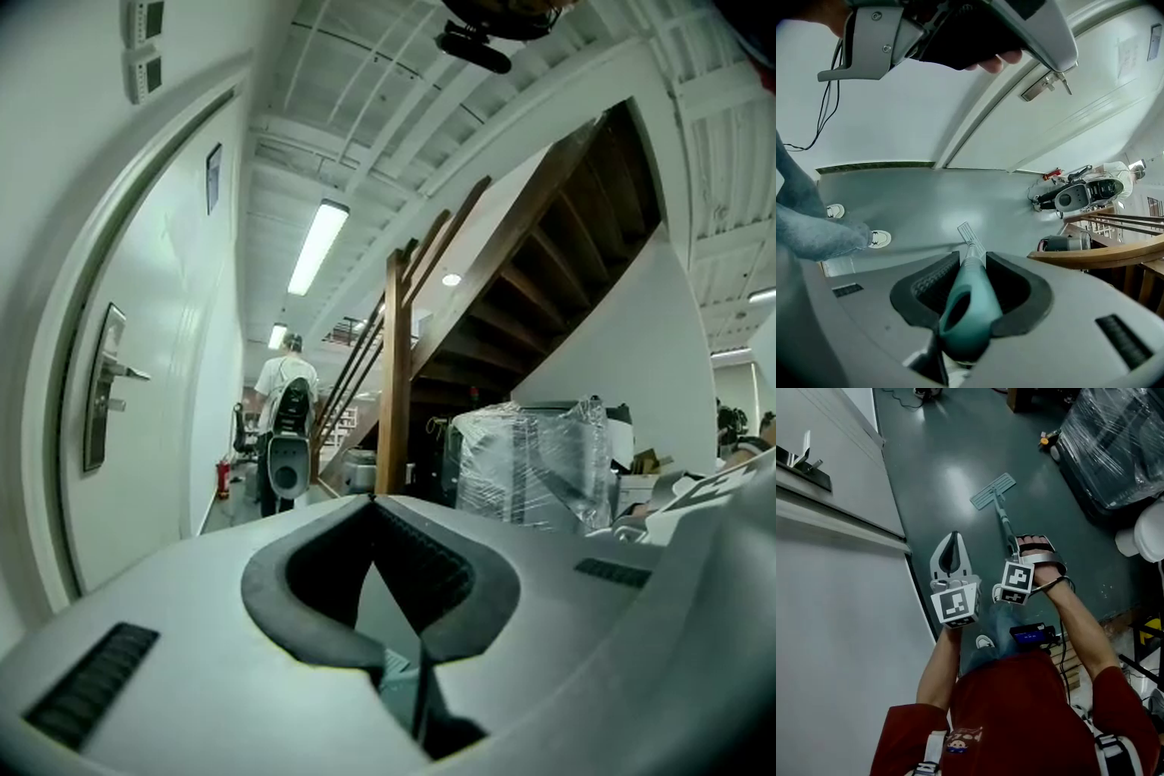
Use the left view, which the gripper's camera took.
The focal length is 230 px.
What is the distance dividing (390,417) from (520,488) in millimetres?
1039

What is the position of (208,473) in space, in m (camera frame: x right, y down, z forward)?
(-1.876, 0.912, 1.942)

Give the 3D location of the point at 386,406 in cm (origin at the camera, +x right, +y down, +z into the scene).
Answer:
(-0.5, 15.2, 183.9)

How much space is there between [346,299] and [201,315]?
2.18 meters

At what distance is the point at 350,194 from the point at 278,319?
3369mm

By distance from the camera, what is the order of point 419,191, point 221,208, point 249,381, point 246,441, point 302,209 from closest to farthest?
point 221,208, point 419,191, point 302,209, point 246,441, point 249,381

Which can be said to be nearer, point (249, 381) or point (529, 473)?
point (529, 473)

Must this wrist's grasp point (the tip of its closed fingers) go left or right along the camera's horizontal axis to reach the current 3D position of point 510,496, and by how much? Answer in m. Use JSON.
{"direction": "right", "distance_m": 0.615}

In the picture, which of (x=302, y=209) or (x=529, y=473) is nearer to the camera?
(x=529, y=473)

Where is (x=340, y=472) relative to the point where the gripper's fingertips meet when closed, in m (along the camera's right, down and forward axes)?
(-0.643, 1.103, 2.895)

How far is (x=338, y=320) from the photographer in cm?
377.1

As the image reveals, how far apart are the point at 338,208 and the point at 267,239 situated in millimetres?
1260

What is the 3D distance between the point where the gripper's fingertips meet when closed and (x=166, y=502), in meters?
1.38

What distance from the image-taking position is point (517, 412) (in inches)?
43.05

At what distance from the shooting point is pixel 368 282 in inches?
106.26

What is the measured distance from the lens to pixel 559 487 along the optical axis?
901 millimetres

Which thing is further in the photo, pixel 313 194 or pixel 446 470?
pixel 313 194

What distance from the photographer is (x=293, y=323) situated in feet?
14.48

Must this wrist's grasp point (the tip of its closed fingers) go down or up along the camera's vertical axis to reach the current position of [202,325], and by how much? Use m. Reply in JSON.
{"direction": "up", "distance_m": 0.480}

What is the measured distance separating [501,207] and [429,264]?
1.34 meters

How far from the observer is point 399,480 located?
1.75m

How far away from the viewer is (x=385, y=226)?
209.7 centimetres

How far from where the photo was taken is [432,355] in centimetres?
178.8

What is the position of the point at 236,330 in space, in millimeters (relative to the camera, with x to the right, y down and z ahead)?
(-2412, -919, 3180)

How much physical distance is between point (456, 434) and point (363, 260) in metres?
2.19

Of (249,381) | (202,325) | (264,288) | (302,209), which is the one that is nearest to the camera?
(202,325)

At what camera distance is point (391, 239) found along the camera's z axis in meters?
1.98
